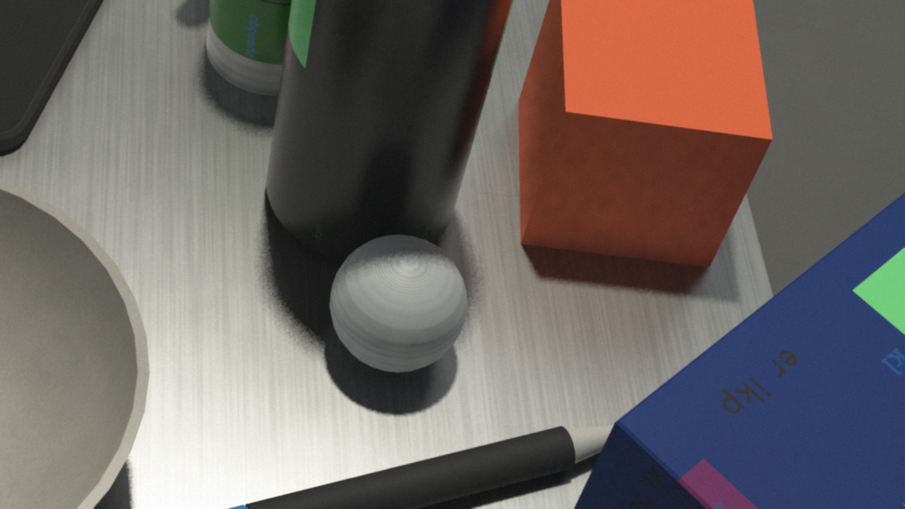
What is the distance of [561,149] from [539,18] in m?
0.115

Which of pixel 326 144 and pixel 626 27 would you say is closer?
pixel 326 144

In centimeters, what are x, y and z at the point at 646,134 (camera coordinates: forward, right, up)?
(49.3, 5.7, 3.5)

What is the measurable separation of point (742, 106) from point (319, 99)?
12.9 centimetres

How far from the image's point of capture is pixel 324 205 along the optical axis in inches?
19.43

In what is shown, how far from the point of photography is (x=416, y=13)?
428 millimetres

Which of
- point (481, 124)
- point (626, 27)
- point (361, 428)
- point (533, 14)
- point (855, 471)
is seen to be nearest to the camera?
point (855, 471)

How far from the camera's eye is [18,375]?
1.516ft

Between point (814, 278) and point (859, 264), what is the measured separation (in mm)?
16

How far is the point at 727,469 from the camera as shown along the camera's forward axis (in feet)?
1.357

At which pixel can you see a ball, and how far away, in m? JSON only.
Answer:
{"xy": [398, 303], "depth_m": 0.467}

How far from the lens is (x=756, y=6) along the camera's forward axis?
63.0cm

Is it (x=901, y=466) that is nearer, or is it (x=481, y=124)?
(x=901, y=466)

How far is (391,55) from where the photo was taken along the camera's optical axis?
1.446ft

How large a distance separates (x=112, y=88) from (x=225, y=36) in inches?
1.60

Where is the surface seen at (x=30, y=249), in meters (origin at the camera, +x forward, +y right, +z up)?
(0.459, -0.116, 0.001)

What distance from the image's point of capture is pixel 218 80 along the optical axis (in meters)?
0.554

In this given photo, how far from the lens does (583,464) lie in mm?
488
